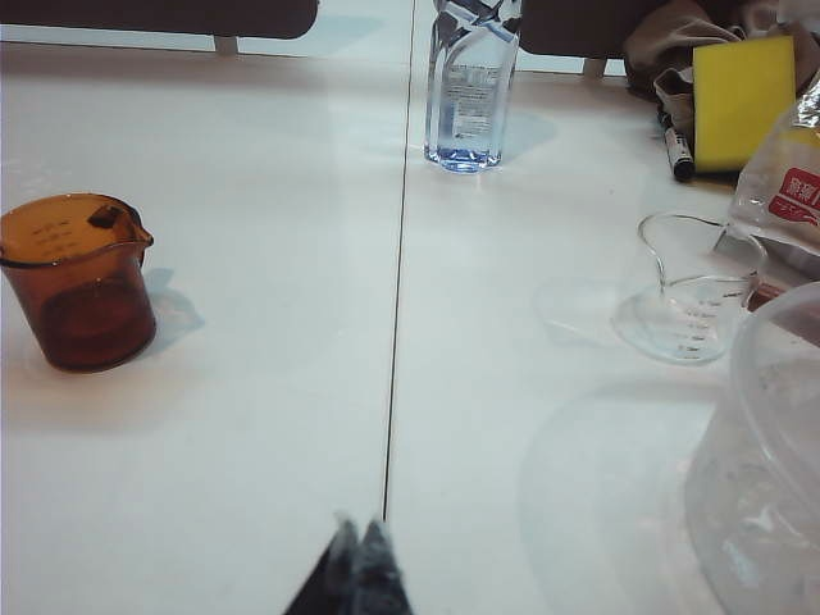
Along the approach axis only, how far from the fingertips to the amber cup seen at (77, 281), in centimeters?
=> About 14.5 cm
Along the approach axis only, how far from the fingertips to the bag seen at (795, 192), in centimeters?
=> About 26.7 cm
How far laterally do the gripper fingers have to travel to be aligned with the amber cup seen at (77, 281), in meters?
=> Left: 0.134 m
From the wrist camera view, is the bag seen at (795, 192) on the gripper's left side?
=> No
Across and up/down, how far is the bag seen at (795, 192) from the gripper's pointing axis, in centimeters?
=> Right: 22.3 cm, down: 4.0 cm
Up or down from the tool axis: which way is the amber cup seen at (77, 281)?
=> Down
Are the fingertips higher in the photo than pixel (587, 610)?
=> Yes
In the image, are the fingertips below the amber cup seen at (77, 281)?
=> Yes
